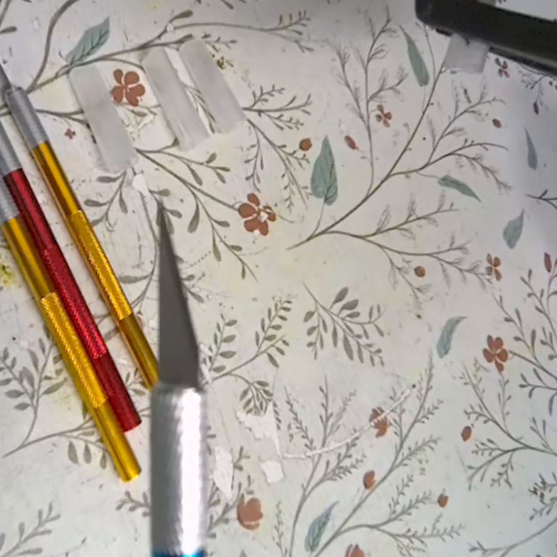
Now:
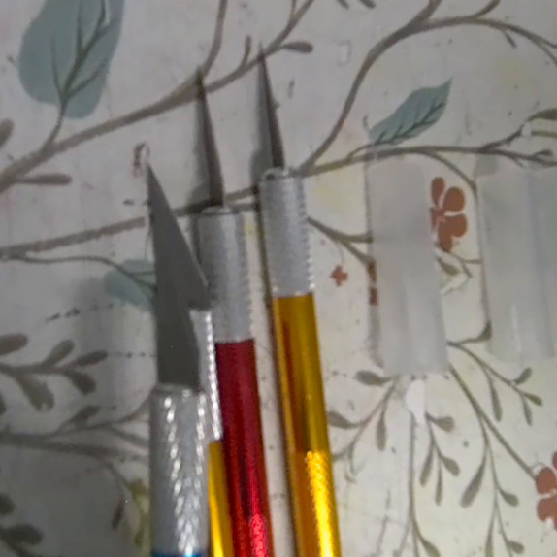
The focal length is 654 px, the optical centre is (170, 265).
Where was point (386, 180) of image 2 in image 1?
[82, 79]
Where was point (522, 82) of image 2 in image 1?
[158, 3]
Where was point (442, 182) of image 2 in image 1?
[120, 71]
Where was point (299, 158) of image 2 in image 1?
[26, 83]
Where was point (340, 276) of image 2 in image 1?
[70, 133]
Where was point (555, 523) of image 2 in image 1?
[261, 232]
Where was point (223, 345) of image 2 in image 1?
[6, 177]
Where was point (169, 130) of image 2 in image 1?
out of view
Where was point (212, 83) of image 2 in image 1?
out of view
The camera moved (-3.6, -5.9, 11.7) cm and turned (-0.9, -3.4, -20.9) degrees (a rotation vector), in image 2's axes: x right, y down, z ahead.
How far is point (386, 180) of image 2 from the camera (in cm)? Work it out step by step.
In image 1: (82, 79)
Lens distortion: small, but non-square pixels can throw off triangulation
Depth: about 13.3 cm
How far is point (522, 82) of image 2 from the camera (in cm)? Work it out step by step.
In image 1: (158, 3)
Lens distortion: small, but non-square pixels can throw off triangulation
Depth: about 16.0 cm
